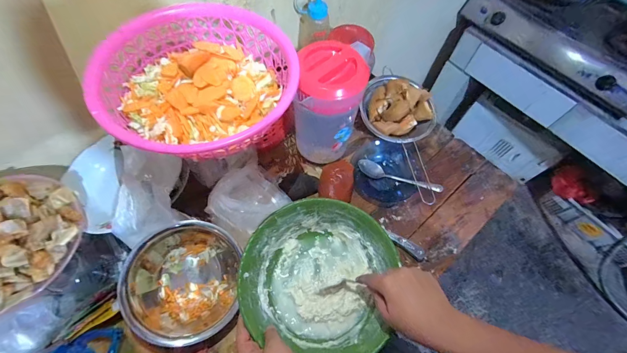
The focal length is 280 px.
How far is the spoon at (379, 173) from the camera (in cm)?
60.2
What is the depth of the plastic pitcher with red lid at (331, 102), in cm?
54.8
